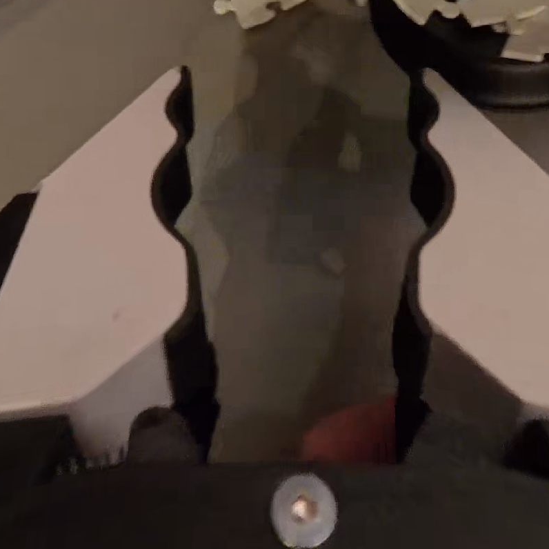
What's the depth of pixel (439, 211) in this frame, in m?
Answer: 0.096 m
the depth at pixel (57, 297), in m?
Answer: 0.078 m
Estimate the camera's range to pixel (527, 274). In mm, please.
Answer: 79 mm
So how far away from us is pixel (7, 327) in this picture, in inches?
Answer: 3.0 in
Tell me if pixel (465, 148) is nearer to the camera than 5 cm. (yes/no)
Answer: no
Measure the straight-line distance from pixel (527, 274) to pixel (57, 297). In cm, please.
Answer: 6.4 cm
